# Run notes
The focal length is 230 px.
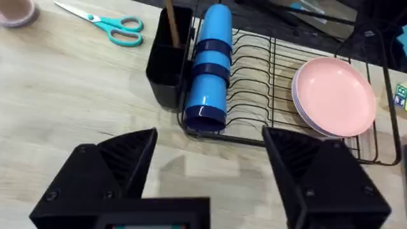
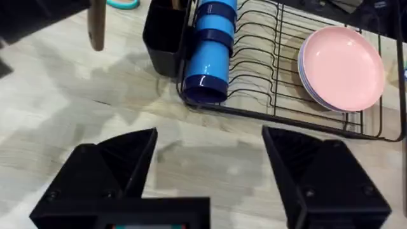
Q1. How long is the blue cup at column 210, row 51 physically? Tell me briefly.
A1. It comes to about 10.3 centimetres.

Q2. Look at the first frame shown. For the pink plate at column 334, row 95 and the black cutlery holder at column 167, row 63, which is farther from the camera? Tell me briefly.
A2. The pink plate is farther.

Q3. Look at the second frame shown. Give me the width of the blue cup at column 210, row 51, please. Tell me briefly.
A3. Maybe 6.6 centimetres.

